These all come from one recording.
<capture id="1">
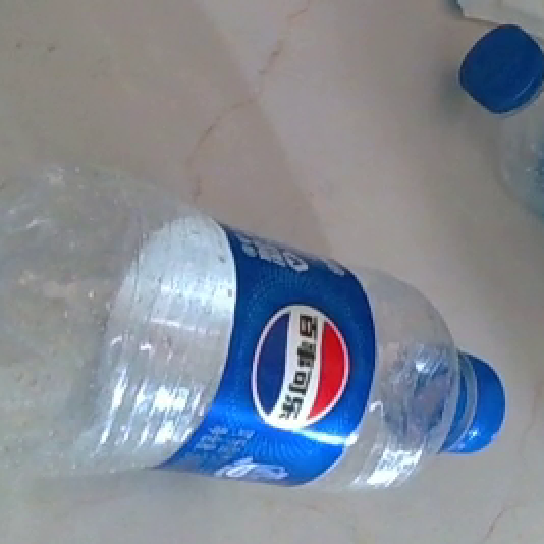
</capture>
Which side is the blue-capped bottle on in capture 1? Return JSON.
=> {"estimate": "left"}
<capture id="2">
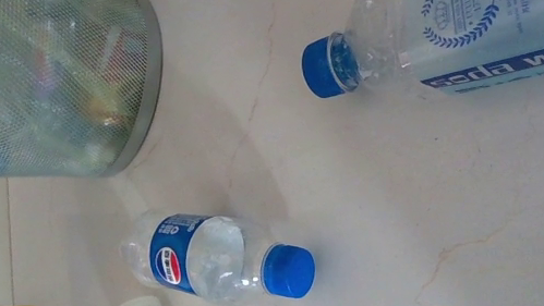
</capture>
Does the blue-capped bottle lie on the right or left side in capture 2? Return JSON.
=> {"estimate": "right"}
